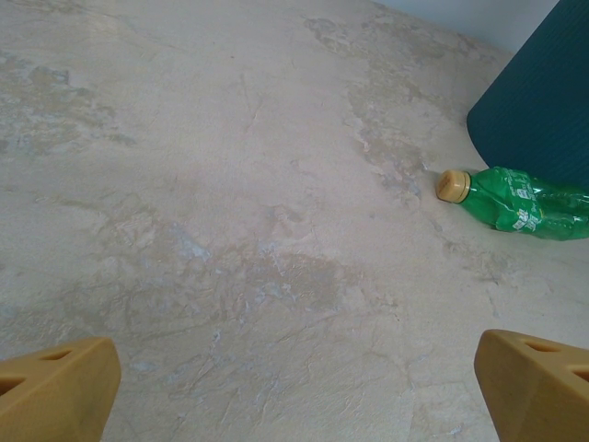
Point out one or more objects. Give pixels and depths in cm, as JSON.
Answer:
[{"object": "green bottle", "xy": [520, 204], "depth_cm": 33.6}, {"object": "bin", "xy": [543, 101], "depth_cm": 36.2}, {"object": "table", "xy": [184, 184], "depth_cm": 26.2}]

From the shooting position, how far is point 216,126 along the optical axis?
12.03 inches

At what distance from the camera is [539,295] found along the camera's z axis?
1.085 feet

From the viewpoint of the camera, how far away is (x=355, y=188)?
1.061ft

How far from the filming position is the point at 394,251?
0.297 meters

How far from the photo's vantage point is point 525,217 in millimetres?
332

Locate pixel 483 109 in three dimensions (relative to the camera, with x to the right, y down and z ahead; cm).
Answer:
(23.7, -13.5, 43.8)

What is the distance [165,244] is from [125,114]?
4.67 inches

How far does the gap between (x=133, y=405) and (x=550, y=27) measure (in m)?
0.482

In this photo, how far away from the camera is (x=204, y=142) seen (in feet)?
0.957

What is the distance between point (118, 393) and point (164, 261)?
7.7 centimetres

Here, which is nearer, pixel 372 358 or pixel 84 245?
pixel 84 245

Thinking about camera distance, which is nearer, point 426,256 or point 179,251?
point 179,251

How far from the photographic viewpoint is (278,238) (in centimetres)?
26.5

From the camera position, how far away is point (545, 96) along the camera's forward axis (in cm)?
35.9

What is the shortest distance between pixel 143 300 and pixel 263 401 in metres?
0.090

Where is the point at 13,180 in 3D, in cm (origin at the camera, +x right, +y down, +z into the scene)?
(-17.2, -2.4, 22.0)
